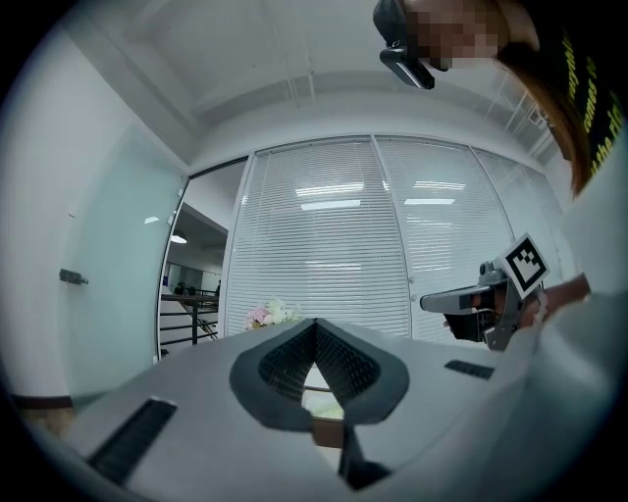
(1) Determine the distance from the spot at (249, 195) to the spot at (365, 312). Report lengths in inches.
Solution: about 45.1 in
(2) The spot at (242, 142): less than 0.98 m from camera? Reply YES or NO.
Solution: NO
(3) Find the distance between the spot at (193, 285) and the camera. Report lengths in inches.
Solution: about 202.0 in
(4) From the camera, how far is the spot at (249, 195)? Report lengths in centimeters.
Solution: about 107.9 cm
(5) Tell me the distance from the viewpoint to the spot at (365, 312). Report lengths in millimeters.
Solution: about 723 mm
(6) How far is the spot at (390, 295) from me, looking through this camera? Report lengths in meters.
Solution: about 0.726 m
